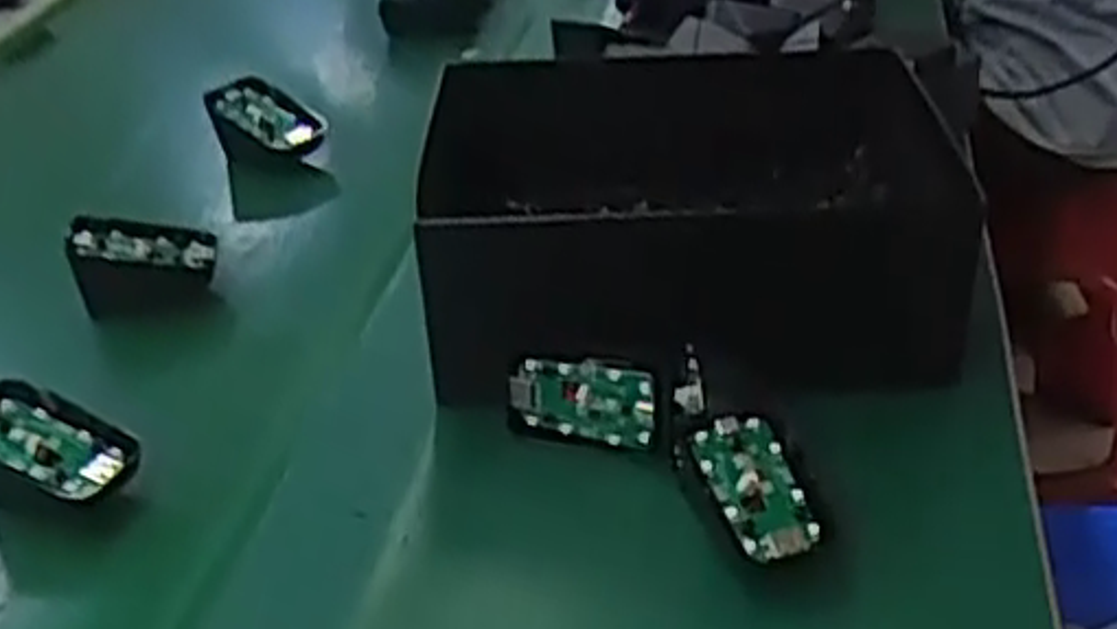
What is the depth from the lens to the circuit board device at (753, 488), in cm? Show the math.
Opposite edges: (717, 415), (789, 559)
Real span across the line of sight: about 6.0 cm
Span in pixels = sqrt((789 - 717)^2 + (559 - 415)^2) = 161 px
Focal length: about 1360 px
Distance = focal length * real span / span in pixels = 1360 * 6.0 / 161 = 50.7 cm
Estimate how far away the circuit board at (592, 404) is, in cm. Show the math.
Opposite edges: (508, 386), (657, 412)
Real span across the line of sight: about 6.2 cm
Span in pixels = sqrt((657 - 508)^2 + (412 - 386)^2) = 151 px
Distance = focal length * real span / span in pixels = 1360 * 6.2 / 151 = 55.8 cm
